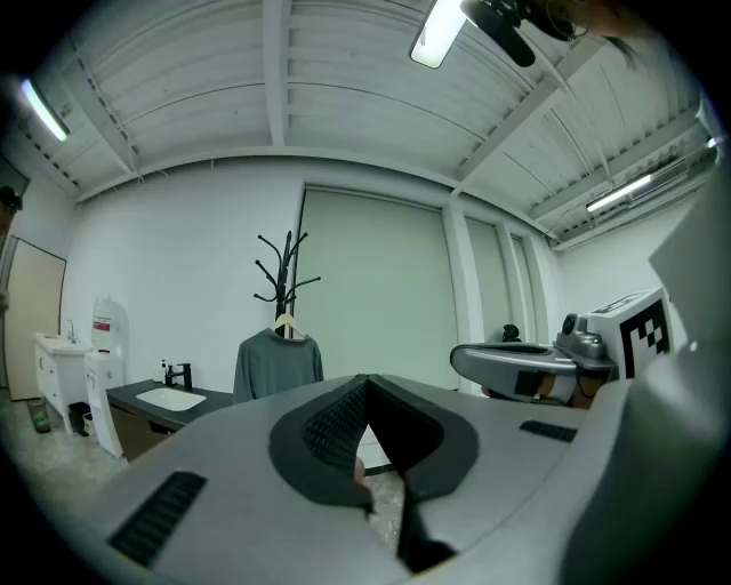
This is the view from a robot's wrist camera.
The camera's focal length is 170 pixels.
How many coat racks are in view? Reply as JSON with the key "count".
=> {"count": 1}
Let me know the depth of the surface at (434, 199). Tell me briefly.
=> Maybe 1.79 m.
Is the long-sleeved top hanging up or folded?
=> The top is hanging up.
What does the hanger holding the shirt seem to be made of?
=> Light-coloured wood
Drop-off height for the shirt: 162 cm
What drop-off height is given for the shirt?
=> The drop-off height given for the shirt is 162 cm.
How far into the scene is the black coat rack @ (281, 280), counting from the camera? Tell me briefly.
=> Approximately 0.87 m.
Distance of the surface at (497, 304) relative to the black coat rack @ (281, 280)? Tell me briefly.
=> Roughly 2.30 m in a straight line.
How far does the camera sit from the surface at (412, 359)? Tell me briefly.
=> About 1.45 m from the camera.
